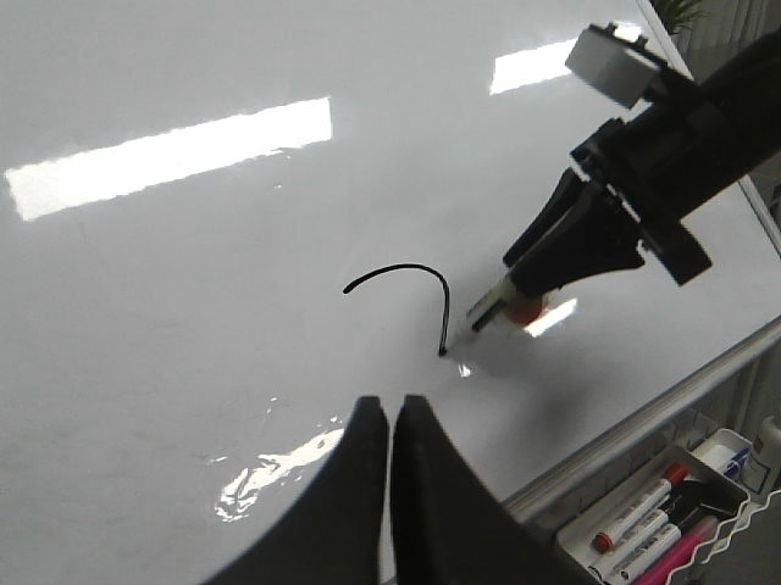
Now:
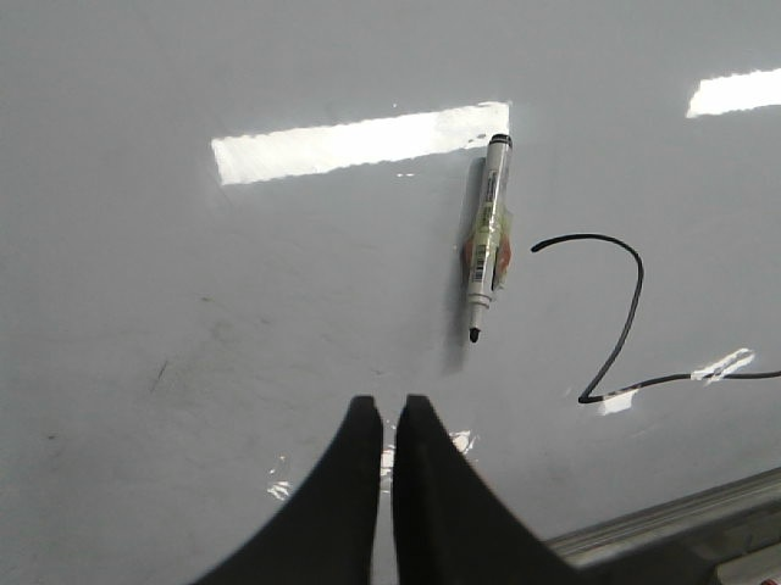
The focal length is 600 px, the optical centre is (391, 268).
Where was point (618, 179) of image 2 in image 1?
[413, 208]
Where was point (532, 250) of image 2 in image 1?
[344, 291]
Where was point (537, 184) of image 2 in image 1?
[339, 226]
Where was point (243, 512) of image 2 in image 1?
out of view
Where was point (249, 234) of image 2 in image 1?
[26, 341]
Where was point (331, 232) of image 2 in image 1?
[125, 318]
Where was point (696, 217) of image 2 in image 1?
[486, 232]
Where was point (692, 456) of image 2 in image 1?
[514, 455]
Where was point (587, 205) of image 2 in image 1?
[389, 238]
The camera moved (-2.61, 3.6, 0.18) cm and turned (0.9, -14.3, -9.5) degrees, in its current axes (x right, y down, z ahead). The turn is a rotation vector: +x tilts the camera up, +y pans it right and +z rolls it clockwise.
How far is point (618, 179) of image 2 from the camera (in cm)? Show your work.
In image 1: (413, 208)
Lens distortion: small
Without the rotation = (413, 208) rotated by (-0.9, 14.3, 9.5) degrees = (576, 233)
Disparity in y = 233 - 179 = 54 px
Pixels from centre = 233 - 268 = -35 px
Depth = (focal length × move down - pixels from centre × move ahead) / disparity = (600 × 3.6 - (-35) × 0.18) / 54 = (2160 - (-6.3)) / 54 = 2166.3 / 54 = 40.1 cm
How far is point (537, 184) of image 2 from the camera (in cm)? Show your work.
In image 1: (339, 226)
Lens distortion: small
Without the rotation = (339, 226) rotated by (-0.9, 14.3, 9.5) degrees = (496, 240)
Disparity in y = 240 - 184 = 56 px
Pixels from centre = 240 - 268 = -28 px
Depth = (focal length × move down - pixels from centre × move ahead) / disparity = (600 × 3.6 - (-28) × 0.18) / 56 = (2160 - (-5.04)) / 56 = 2165.04 / 56 = 38.7 cm
